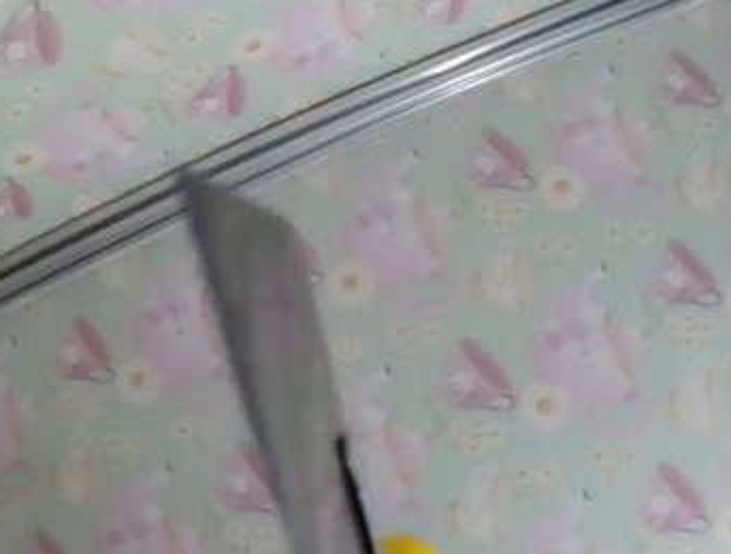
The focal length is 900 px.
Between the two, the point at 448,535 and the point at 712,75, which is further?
the point at 712,75

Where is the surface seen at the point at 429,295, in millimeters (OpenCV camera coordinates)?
(53, 15, 754)

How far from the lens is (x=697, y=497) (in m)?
0.67

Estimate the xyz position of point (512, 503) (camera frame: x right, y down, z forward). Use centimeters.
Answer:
(11.4, 17.8, 68.6)

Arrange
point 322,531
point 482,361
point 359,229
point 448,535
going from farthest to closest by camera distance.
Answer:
point 359,229
point 482,361
point 448,535
point 322,531

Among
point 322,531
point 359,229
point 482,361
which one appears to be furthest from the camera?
point 359,229

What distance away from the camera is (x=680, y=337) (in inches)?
28.20

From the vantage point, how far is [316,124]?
0.79m

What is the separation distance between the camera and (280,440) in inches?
2.57

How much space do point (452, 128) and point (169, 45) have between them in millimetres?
281

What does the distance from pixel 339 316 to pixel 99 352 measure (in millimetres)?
215

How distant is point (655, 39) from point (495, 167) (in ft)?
0.69

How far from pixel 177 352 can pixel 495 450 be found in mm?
278

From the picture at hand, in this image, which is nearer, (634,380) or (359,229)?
(634,380)

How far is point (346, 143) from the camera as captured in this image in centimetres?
80.7

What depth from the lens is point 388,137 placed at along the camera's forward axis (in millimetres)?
806

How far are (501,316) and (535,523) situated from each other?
0.17 meters

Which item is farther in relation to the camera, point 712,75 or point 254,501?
point 712,75

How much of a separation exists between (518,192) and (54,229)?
0.41 meters

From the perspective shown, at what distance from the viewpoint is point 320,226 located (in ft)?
2.57

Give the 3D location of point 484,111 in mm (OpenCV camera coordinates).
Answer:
(107, -149, 805)

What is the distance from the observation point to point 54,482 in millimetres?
728

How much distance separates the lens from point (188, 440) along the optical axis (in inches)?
28.80
